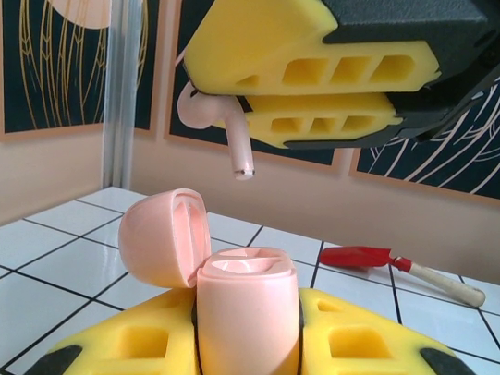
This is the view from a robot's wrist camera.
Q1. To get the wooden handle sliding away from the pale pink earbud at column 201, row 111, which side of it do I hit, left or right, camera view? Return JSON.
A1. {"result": "left"}

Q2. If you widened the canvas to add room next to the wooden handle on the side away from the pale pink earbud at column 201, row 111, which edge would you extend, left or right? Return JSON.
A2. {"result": "right"}

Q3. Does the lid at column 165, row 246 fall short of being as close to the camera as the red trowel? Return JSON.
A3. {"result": "no"}

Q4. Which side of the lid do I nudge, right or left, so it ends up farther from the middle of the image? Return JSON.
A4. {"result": "right"}

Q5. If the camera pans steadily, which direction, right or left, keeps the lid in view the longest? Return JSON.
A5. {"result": "left"}

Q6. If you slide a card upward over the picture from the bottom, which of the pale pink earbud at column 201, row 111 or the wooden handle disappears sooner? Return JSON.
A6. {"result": "the wooden handle"}

